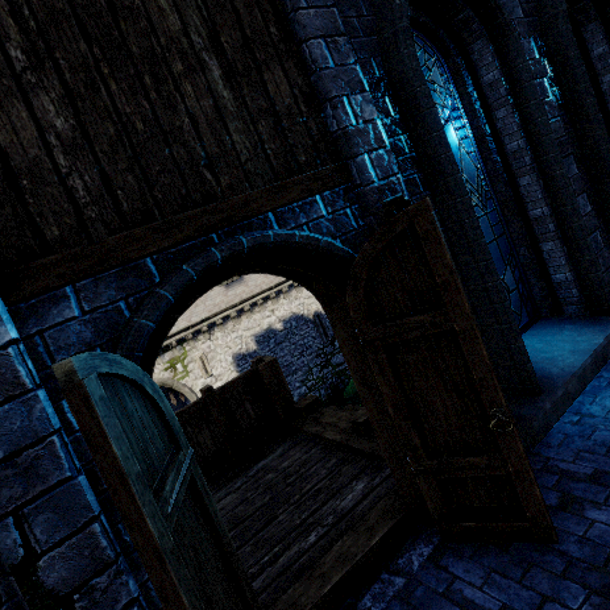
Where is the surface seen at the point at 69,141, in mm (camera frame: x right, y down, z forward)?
(-1365, -947, 2301)

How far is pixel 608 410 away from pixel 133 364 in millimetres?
4537

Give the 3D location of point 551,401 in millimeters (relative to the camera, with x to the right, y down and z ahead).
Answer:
(2136, 820, 3875)

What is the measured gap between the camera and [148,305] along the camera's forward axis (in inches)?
95.0

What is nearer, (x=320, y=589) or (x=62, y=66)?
(x=62, y=66)

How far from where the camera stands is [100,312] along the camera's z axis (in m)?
2.37

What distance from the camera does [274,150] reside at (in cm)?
305

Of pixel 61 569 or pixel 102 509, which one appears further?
pixel 102 509

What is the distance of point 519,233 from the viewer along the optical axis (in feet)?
16.7

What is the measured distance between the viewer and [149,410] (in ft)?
7.51

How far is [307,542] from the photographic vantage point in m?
4.26

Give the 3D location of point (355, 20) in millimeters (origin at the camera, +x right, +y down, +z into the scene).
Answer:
(427, -2465, 3506)

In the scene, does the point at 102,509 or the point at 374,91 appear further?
the point at 374,91

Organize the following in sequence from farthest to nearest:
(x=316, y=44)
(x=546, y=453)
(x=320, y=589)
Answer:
(x=546, y=453), (x=320, y=589), (x=316, y=44)

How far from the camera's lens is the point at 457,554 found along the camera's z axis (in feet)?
11.5

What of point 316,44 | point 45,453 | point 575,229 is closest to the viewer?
point 45,453

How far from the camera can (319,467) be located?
17.8ft

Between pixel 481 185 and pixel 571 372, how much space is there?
2.21 m

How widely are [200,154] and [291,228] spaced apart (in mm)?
833

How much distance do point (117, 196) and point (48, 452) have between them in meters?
1.43

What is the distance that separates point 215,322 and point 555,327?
21.4m

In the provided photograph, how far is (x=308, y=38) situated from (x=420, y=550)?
4.21 metres

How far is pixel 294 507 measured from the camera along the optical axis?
15.9ft
